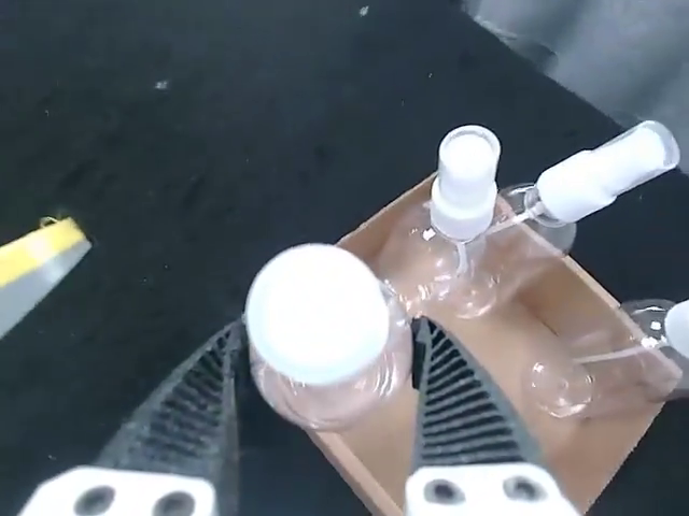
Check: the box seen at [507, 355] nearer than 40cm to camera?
yes
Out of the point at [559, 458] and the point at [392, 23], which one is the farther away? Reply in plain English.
The point at [392, 23] is farther.
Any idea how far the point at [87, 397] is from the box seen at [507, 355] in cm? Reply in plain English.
approx 21.9cm
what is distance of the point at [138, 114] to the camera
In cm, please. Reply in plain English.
The point at [138, 114] sits about 30.7cm away.
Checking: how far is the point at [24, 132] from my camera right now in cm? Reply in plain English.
It's 29.5cm away.
